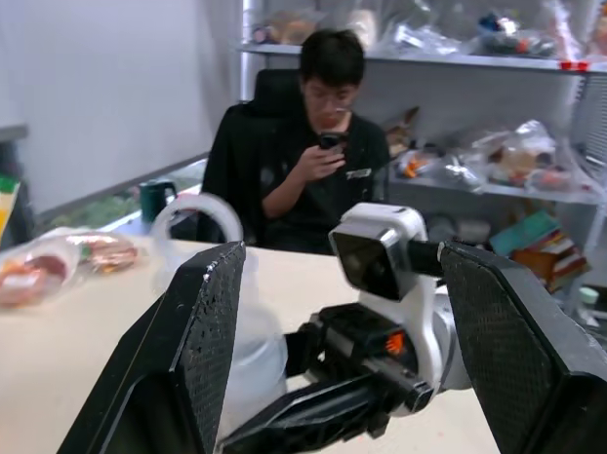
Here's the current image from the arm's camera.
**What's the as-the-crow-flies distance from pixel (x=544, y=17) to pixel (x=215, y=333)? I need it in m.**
1.675 m

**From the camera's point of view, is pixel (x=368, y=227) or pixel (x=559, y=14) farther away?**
Pixel (x=559, y=14), it's more distant.

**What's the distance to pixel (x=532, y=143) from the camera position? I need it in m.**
Roughly 1.421 m from the viewpoint.

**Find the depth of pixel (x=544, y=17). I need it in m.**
About 1.310 m from the camera.

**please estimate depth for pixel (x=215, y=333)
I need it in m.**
Around 0.078 m.

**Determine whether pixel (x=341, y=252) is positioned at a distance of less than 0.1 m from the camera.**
No

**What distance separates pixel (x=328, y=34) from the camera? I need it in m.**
I'd estimate 1.026 m.

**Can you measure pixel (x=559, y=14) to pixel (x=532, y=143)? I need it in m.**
The distance is about 0.435 m.

